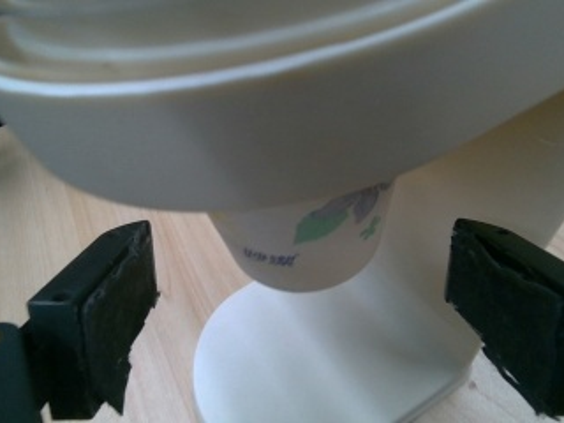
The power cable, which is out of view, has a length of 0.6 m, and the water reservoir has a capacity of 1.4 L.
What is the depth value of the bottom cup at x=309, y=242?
9.4 centimetres
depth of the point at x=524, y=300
7.2 centimetres
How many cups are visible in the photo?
There is one cup visible.
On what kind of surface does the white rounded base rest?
A light wooden surface
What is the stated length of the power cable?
The power cable has a length of 0.6 m.
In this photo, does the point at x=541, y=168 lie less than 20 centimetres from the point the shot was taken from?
yes
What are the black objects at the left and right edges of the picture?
Gripper fingers
